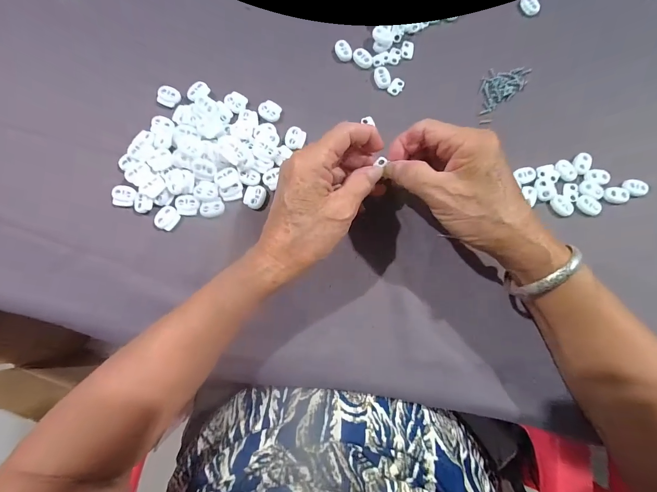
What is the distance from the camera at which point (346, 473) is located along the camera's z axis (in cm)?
21.8

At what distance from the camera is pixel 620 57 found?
41.6cm

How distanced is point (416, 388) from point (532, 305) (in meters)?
0.121

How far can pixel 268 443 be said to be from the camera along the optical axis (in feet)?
0.820

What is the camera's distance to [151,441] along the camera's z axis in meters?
0.225

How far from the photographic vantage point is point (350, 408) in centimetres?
26.4

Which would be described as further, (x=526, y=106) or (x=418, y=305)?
(x=526, y=106)

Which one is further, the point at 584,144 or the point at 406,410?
the point at 584,144

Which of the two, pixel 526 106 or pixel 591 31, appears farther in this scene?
pixel 526 106

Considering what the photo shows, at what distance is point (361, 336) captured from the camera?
27.2cm

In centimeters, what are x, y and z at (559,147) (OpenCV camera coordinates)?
(38.1, -16.2, 49.6)

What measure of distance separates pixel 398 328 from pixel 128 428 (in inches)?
8.56

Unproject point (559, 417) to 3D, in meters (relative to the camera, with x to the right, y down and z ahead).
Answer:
(0.193, 0.144, 0.252)

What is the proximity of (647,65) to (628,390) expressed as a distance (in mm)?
434

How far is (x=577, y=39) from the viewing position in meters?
0.461

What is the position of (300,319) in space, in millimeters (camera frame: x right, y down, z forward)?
(-25, 65, 267)

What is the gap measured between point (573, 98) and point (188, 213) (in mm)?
586

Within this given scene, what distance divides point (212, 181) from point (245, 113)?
0.252ft

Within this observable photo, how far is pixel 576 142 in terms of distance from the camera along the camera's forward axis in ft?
1.554

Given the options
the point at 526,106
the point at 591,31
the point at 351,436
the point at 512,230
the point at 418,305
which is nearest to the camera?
the point at 512,230

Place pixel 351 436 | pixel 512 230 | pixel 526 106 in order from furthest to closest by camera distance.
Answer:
pixel 526 106
pixel 351 436
pixel 512 230

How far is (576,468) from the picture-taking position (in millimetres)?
280

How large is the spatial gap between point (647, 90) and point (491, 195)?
1.281 feet
